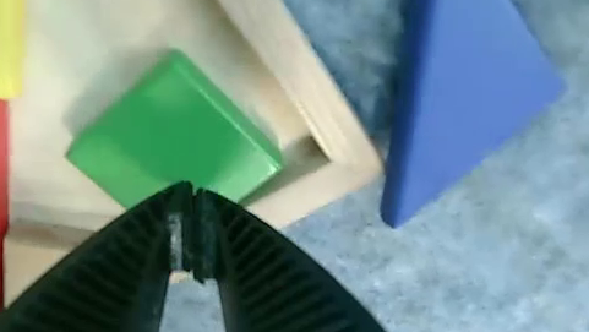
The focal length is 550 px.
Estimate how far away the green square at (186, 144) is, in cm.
13.3
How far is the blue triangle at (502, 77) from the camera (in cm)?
11.0
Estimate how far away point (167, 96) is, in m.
0.118
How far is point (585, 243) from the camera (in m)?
0.141
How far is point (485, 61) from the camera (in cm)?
11.3
